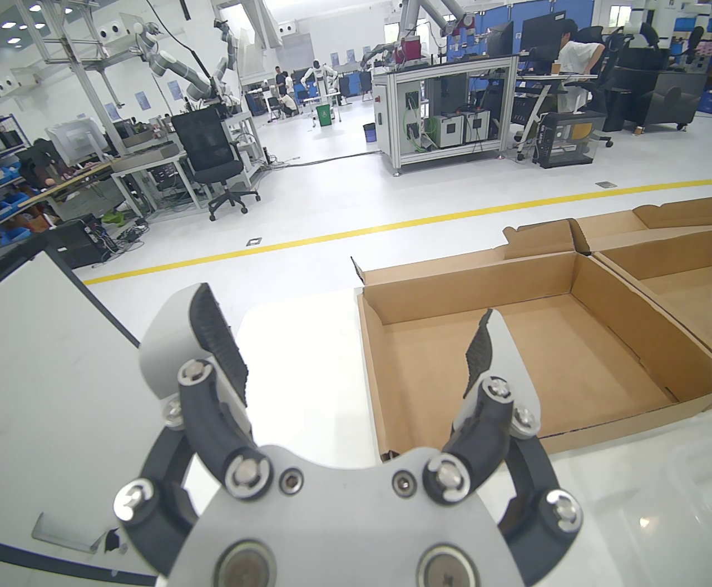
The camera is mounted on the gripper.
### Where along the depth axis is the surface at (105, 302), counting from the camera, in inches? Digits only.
79.1

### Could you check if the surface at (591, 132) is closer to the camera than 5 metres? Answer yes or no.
Yes

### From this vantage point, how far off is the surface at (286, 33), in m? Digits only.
5.056

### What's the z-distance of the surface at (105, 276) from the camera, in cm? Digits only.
235.6

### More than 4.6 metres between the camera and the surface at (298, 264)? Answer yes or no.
No

